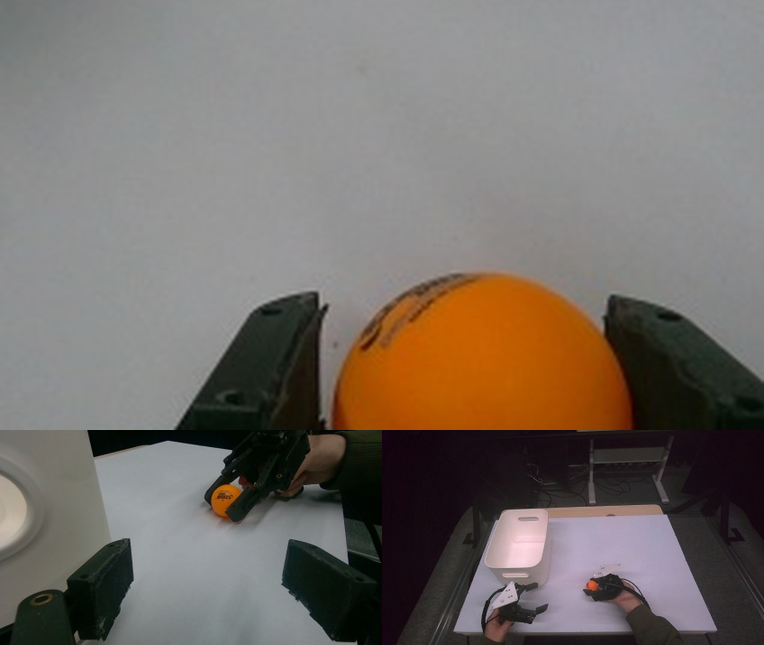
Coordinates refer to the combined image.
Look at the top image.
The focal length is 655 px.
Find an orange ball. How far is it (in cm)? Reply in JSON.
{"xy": [482, 419], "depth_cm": 6.3}
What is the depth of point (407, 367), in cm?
6.7
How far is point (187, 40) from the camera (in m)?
0.166
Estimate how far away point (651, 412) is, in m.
0.077
